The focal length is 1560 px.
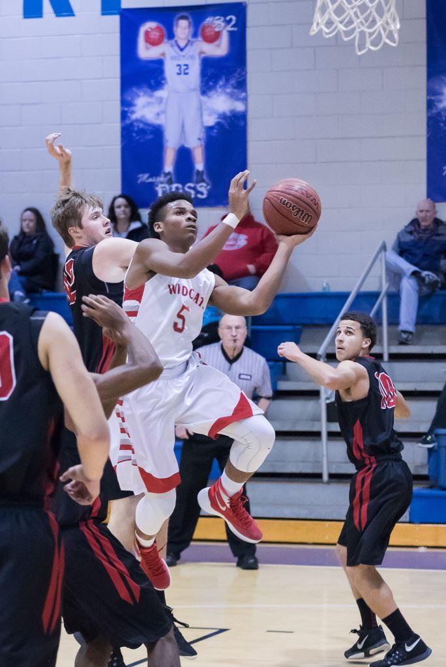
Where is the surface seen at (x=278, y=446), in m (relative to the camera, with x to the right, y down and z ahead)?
(0.51, 1.04, 14.28)

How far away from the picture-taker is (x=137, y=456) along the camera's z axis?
701 centimetres

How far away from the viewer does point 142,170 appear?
58.0 feet

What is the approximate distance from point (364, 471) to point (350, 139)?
9458mm

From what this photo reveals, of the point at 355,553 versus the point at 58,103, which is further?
the point at 58,103

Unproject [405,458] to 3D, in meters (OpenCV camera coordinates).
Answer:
(1.62, 1.10, 13.76)

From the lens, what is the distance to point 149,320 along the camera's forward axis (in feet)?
23.3

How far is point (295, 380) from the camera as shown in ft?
52.5

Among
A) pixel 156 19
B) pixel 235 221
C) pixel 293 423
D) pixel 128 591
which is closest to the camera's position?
pixel 128 591

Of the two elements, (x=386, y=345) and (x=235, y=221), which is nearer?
(x=235, y=221)

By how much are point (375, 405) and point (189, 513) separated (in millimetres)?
4273

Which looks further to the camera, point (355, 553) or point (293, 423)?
point (293, 423)

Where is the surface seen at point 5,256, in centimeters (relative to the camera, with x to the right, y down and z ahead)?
(-58, -21, 418)

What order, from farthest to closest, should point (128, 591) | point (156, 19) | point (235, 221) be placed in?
point (156, 19) → point (235, 221) → point (128, 591)

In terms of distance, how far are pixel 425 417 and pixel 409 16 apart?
480cm

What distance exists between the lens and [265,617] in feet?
30.4

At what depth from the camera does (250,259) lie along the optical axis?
16225 millimetres

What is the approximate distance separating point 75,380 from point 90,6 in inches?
574

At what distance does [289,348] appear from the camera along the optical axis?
24.1ft

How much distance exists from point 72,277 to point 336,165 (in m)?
10.3

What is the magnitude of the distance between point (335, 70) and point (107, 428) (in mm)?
13337

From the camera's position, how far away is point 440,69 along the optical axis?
16594 millimetres

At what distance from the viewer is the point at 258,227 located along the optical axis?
16631 mm
